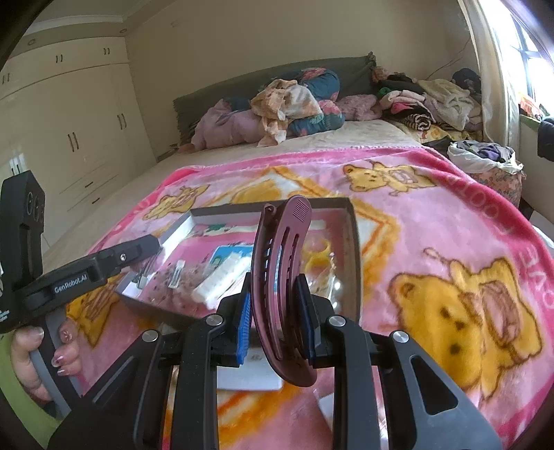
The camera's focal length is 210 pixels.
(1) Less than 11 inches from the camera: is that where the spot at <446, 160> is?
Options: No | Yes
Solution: No
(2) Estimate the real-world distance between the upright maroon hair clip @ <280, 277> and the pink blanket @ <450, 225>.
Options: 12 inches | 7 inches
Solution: 12 inches
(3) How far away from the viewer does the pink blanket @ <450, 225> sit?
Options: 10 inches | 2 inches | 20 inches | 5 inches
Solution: 10 inches
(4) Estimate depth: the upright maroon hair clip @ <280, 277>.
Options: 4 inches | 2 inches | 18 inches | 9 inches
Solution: 4 inches
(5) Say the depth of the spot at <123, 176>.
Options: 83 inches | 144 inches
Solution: 83 inches
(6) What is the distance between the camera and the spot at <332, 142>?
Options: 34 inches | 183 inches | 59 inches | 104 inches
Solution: 34 inches
